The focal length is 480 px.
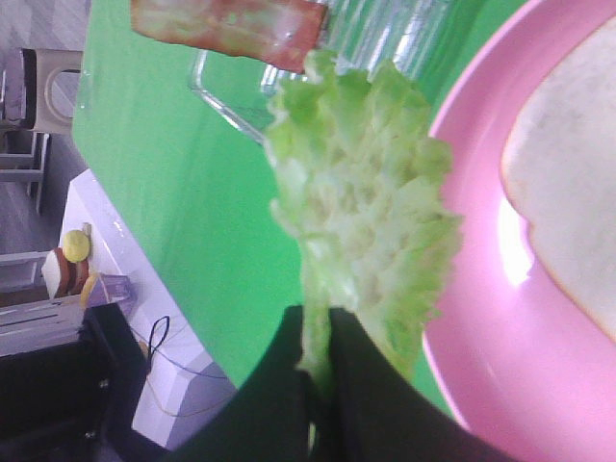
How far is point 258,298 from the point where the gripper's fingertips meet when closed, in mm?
223

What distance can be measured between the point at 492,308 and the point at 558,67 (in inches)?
3.90

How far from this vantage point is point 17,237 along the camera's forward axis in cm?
309.5

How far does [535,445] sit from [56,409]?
1.255ft

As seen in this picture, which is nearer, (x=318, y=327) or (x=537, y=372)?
(x=318, y=327)

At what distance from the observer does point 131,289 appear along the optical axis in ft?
3.29

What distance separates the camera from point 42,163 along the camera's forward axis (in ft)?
8.84

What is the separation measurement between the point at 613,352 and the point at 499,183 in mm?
75

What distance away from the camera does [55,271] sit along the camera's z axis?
1119 millimetres

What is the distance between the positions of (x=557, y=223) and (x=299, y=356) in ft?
0.41

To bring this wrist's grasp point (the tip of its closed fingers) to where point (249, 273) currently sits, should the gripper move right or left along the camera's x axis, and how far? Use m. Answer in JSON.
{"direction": "left", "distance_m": 0.042}

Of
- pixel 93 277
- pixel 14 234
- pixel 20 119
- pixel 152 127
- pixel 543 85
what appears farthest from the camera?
pixel 14 234

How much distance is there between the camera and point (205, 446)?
0.06m

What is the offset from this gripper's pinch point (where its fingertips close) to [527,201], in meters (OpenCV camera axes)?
(0.081, -0.036, 0.059)

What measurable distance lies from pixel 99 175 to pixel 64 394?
231 millimetres

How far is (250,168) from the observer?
34.0cm

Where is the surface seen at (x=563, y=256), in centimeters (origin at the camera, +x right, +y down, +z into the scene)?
(9.0, 1.5, 17.1)

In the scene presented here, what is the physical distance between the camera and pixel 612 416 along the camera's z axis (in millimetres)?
178

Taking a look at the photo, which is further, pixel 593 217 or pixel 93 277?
pixel 93 277

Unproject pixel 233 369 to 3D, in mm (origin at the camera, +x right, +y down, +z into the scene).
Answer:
(-56, 117, 364)

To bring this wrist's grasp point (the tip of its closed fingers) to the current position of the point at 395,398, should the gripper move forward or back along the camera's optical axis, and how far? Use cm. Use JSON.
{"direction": "back", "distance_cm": 4.4}

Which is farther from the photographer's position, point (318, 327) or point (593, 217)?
point (593, 217)

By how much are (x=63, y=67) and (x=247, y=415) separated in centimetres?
173.5

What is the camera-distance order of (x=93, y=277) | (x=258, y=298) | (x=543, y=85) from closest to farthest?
(x=543, y=85), (x=258, y=298), (x=93, y=277)

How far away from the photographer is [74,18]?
2.30 meters

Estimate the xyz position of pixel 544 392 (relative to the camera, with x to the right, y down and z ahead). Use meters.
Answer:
(0.094, 0.071, 0.194)

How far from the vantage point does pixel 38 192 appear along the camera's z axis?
2.77 meters
